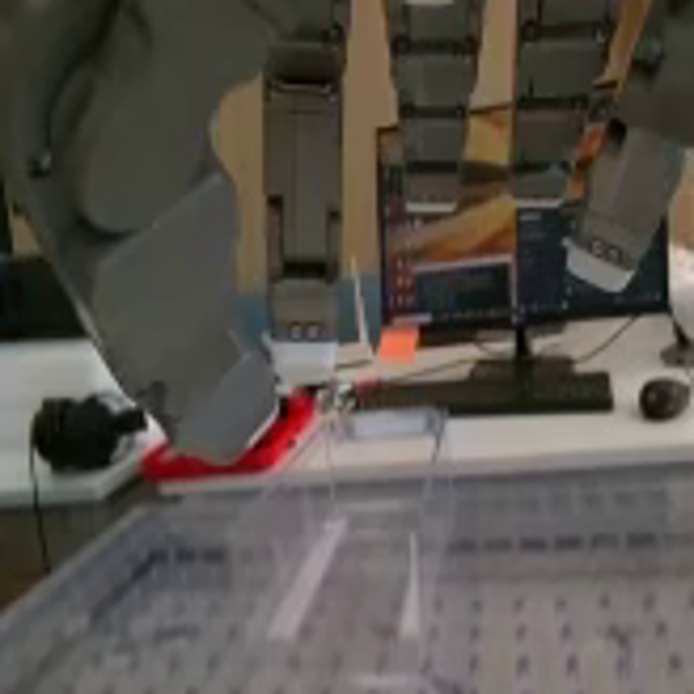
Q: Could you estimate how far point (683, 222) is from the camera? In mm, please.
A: Roughly 2286mm.
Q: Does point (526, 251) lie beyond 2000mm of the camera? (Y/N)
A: N
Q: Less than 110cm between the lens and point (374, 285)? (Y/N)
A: N
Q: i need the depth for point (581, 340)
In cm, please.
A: The depth is 127.1cm.
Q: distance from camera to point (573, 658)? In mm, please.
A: Close to 274mm.
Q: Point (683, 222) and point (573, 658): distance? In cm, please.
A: 243.0cm
